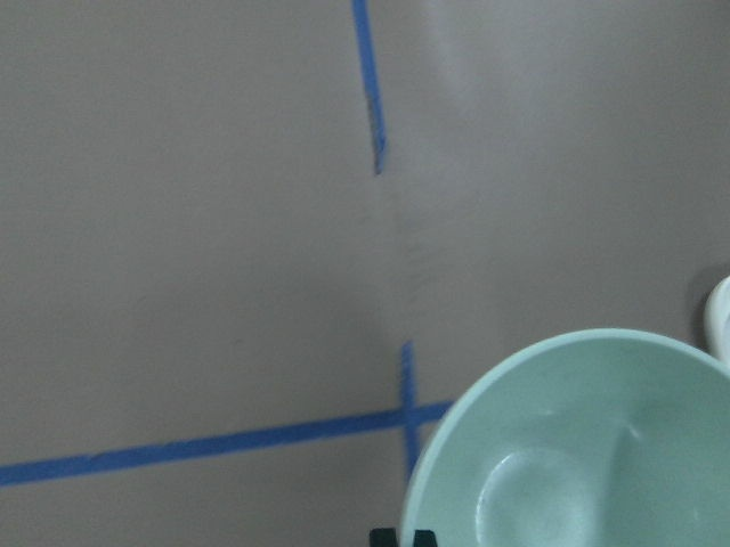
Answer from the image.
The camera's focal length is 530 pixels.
* **the spot at pixel (138, 292) depth from viewpoint:** 28.2cm
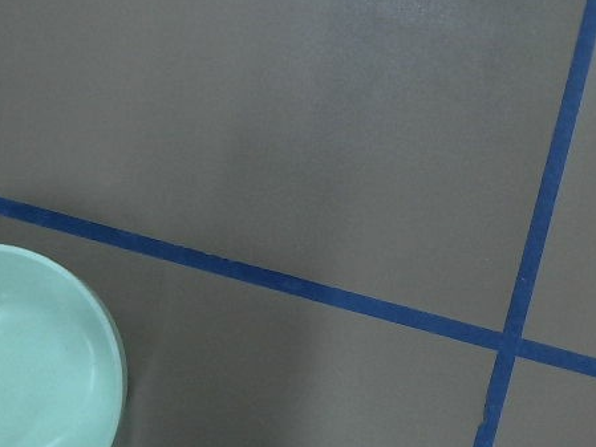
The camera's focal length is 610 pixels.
* **the spot at pixel (551, 443) depth from viewpoint:** 32.5cm
